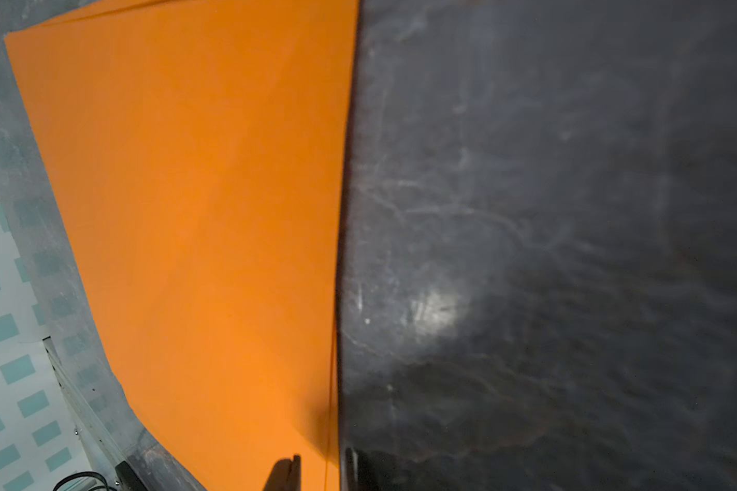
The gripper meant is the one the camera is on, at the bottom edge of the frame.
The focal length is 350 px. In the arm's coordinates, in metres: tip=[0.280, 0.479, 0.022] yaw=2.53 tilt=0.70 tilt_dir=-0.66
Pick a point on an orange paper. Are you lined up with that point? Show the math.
Orange paper: at (185, 93)
Spot straight below the gripper: (338, 466)
Error right in the picture ≈ -0.048 m
Error up in the picture ≈ 0.091 m
Picture right, in the arm's axes = (cos(yaw), sin(yaw)) = (cos(2.53), sin(2.53)) = (-0.819, 0.574)
Picture up, in the arm's axes = (-sin(yaw), cos(yaw)) = (-0.574, -0.819)
Move = error right · picture right + error up · picture up = -0.048 · (-0.819, 0.574) + 0.091 · (-0.574, -0.819) = (-0.013, -0.102) m
Goal = tip + move = (0.280, 0.479) + (-0.013, -0.102) = (0.267, 0.377) m
Distance to move = √((-0.013)² + (-0.102)²) = 0.103 m
Lined up (within 0.02 m)? 0.103 ≥ 0.02, so no
